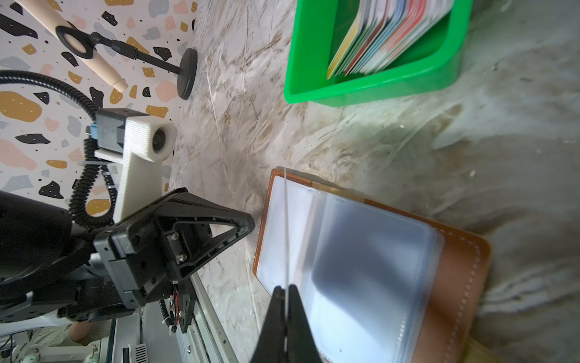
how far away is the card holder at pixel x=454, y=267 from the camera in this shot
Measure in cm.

About 8.9 cm from the camera.

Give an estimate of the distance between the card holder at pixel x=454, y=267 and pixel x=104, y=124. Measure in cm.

23.7 cm or so.

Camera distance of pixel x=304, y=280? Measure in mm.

It's roughly 150 mm from the lens.

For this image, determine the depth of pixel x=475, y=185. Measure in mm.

Looks like 91 mm.

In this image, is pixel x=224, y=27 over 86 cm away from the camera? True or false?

False.

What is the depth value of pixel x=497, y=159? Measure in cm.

I'd estimate 8.7 cm.

